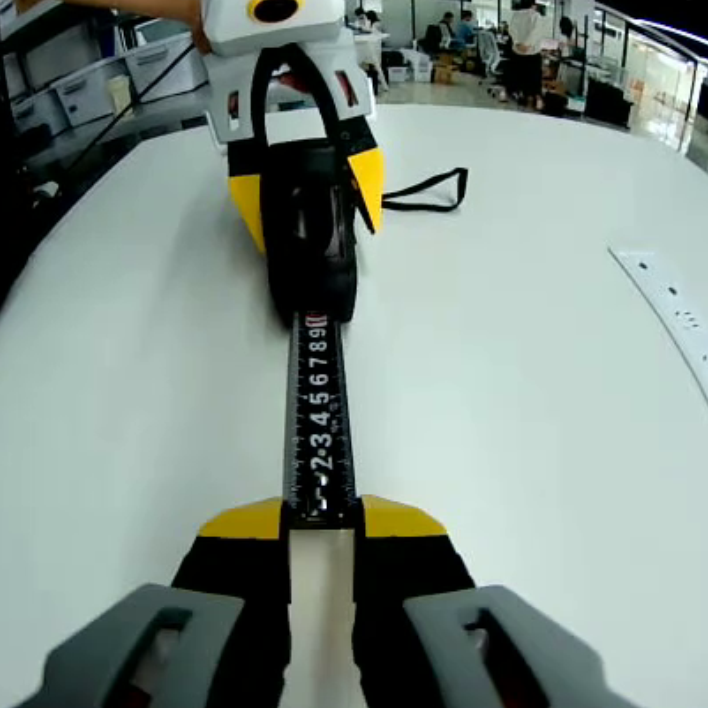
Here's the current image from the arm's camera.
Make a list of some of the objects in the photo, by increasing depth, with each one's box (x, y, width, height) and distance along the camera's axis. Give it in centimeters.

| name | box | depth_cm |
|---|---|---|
| clear plastic storage bin | [124, 32, 84, 70] | 97.5 |
| clear plastic storage bin | [53, 56, 74, 71] | 102.6 |
| office chair | [477, 30, 28, 55] | 344.0 |
| office chair | [418, 23, 25, 32] | 433.7 |

